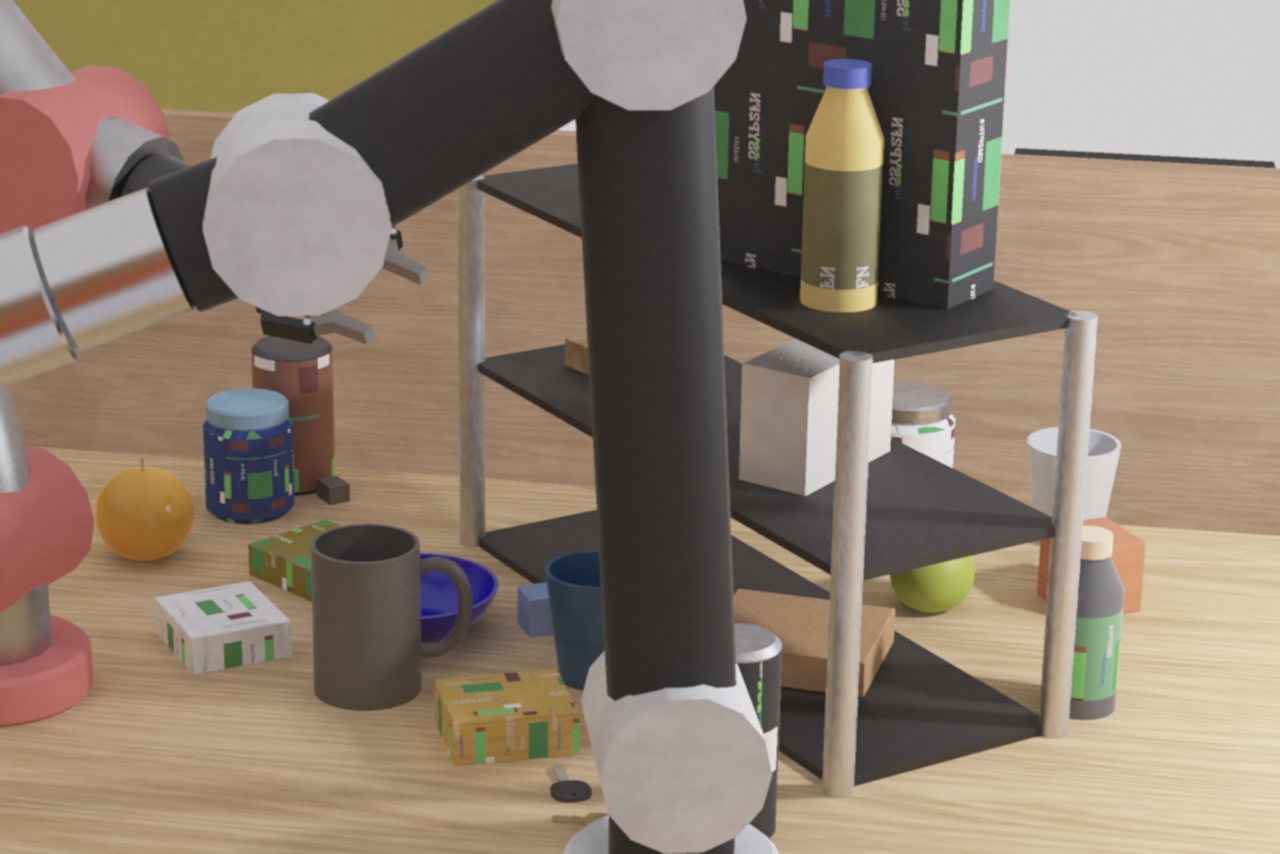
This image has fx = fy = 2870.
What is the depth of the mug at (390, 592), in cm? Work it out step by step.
Actual size ≈ 12.6 cm
Endpoints: (389, 525), (394, 706)
Size in the image = √((394 − 389)² + (706 − 525)²) = 181 px
Distance = focal length × actual size ÷ size in the image = 2870 × 12.6 ÷ 181 = 199.8 cm
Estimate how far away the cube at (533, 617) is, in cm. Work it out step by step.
Actual size ≈ 3.7 cm
Endpoints: (529, 585), (536, 636)
Size in the image = √((536 − 529)² + (636 − 585)²) = 51 px
Distance = focal length × actual size ÷ size in the image = 2870 × 3.7 ÷ 51 = 208.2 cm
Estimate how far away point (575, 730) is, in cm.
189.9
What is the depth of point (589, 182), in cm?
154.5
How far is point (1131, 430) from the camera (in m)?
2.579
